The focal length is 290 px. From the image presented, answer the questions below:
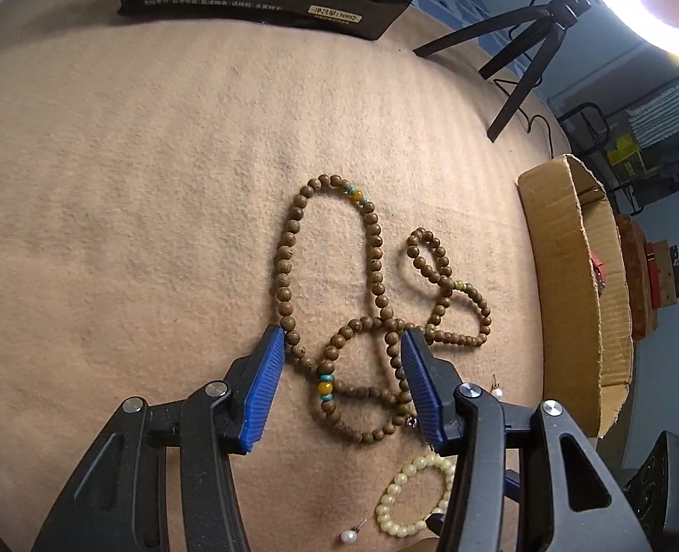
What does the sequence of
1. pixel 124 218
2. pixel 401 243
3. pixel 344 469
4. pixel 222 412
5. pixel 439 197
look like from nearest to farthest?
pixel 222 412
pixel 124 218
pixel 344 469
pixel 401 243
pixel 439 197

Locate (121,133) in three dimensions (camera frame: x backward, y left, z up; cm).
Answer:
(-10.6, 11.3, 7.1)

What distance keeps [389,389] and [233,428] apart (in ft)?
0.304

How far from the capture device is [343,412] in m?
0.129

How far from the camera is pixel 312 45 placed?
0.170 m

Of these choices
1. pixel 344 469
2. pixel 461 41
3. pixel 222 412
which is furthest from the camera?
pixel 461 41

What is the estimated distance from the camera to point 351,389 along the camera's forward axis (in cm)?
12.9

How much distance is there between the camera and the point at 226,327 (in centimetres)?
11.6

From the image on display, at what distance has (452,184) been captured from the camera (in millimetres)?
195

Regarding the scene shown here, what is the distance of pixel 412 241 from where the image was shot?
0.515ft

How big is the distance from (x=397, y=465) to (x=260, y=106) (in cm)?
21.7

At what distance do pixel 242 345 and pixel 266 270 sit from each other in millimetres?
35

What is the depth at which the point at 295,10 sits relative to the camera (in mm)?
152

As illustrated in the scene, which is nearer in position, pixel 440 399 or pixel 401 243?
pixel 440 399

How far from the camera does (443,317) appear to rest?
0.166m

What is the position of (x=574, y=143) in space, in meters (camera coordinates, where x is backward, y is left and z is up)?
(-1.481, -1.766, 0.957)

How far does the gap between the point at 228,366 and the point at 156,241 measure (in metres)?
0.062

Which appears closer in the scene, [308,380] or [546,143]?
[308,380]

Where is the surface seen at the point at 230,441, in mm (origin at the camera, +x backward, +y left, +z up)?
(-65, 29, -44)

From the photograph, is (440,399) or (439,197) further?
(439,197)

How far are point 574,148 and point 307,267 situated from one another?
7.396 ft

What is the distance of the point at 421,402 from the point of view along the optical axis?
0.087 metres

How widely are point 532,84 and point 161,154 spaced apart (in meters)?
0.320
